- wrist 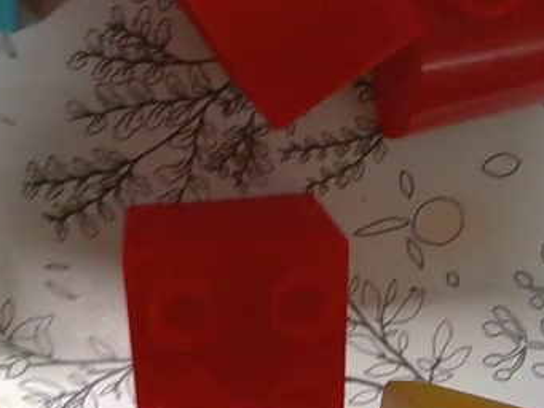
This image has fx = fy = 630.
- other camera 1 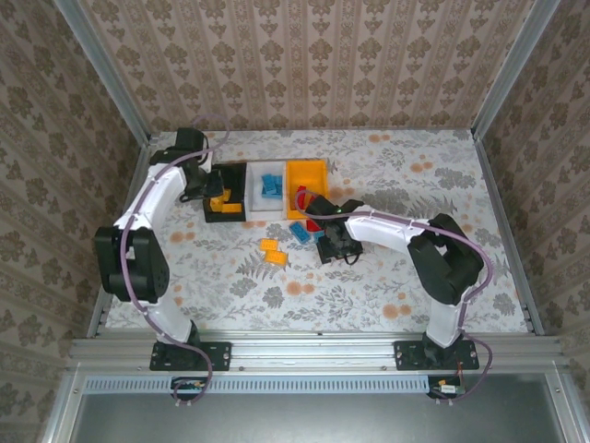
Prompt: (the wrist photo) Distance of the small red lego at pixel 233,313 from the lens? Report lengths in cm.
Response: 8.7 cm.

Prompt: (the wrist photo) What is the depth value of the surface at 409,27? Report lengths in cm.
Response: 6.8 cm.

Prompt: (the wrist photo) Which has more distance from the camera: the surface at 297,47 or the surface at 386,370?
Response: The surface at 386,370.

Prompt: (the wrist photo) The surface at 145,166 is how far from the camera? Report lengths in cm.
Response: 9.8 cm.

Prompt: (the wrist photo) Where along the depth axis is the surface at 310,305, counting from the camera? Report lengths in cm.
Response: 8.9 cm.

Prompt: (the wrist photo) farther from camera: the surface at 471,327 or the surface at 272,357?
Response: The surface at 471,327.

